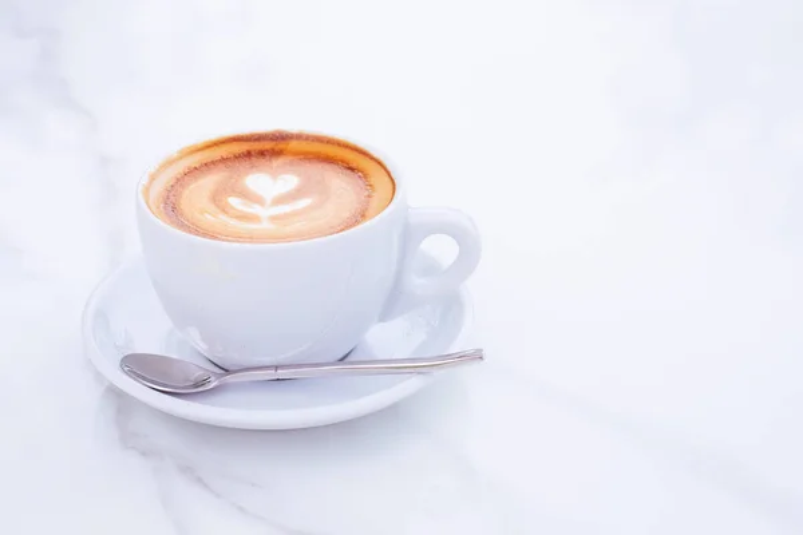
So how far away from us is the metal spoon in this picture, in cm? Roughly is fine. 56 cm
what is distance of the white saucer to the camera
Report lengths in cm. Roughly is fine. 56 cm
checking depth order, the white ceramic cup at column 300, row 282 or point column 681, row 250 nearer the camera? the white ceramic cup at column 300, row 282
From where the camera is, is the cup rim at column 289, row 244 the more distant one compared to point column 802, row 297? no
Please tell me the depth of point column 4, row 384 as seen from the camera. Report lengths in cm. Roughly is fine. 58 cm
In the actual world, the metal spoon at column 209, row 379 is how far from the cup rim at column 289, row 244, in cm? Roughly is fine. 6 cm
Need depth of point column 526, row 226 from the camera. Report lengths in cm. Roughly is fine. 72 cm
